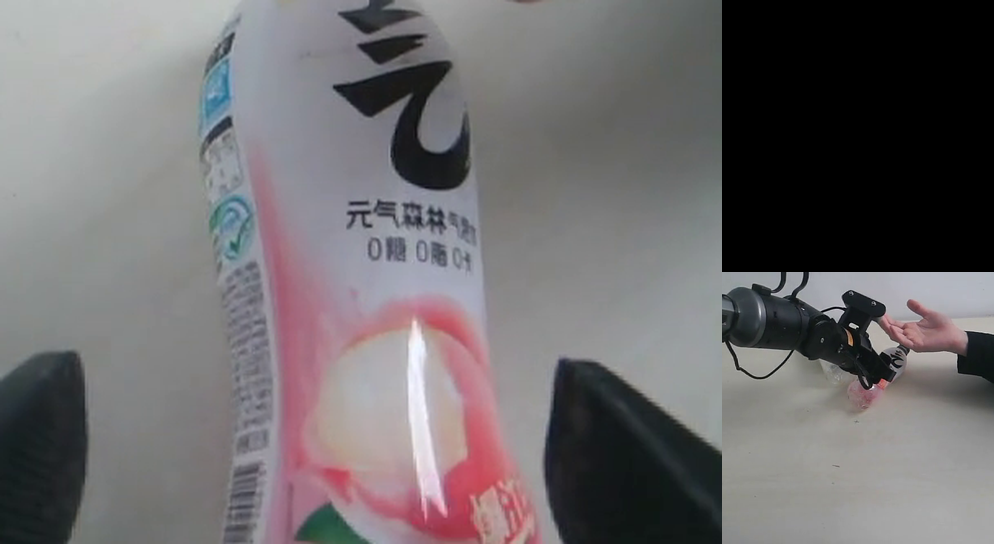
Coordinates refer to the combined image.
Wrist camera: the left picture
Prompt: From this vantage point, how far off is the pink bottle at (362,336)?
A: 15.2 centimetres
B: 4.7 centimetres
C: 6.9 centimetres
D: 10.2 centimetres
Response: A

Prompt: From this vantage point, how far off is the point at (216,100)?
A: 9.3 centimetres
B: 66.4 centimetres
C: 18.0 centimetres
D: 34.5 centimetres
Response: C

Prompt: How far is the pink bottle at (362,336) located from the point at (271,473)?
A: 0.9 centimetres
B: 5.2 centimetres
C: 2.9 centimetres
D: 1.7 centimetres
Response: C

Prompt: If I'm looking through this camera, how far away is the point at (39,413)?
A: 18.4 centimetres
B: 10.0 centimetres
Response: B

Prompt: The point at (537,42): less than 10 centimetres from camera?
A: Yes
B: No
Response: B

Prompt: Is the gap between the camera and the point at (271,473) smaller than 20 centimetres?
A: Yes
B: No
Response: A

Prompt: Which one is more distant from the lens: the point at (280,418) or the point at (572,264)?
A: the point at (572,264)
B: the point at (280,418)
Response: A

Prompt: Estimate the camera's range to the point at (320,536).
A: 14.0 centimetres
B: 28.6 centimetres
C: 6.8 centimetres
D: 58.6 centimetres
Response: A

